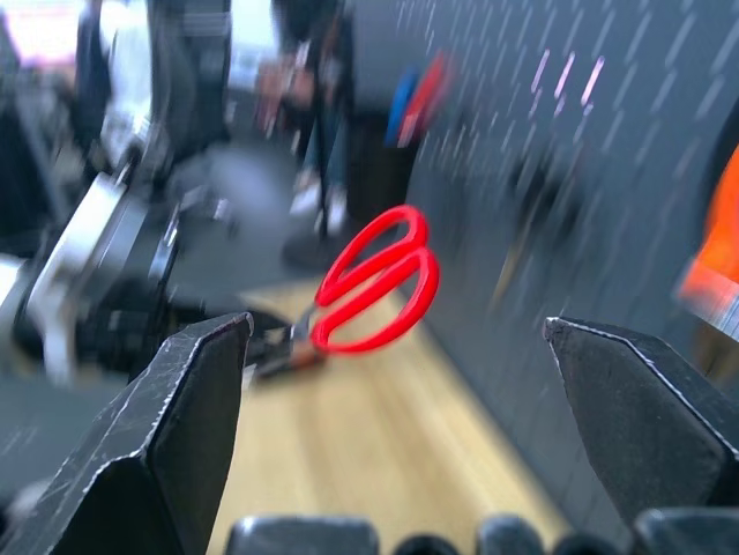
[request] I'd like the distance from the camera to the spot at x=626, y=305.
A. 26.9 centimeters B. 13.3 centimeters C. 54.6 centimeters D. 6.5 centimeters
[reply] A
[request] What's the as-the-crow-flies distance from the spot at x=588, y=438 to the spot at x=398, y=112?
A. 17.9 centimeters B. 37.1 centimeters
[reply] B
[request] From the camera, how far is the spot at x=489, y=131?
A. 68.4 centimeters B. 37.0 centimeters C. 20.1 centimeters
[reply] B
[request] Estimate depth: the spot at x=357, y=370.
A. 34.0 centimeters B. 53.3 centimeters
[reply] B
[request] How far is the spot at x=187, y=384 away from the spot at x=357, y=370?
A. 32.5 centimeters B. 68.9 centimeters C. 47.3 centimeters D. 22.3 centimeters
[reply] C
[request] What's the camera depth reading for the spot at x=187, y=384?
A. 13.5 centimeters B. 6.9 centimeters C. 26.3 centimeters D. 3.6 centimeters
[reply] B
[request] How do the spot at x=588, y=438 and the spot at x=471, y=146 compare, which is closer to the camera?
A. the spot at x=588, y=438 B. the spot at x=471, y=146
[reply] A
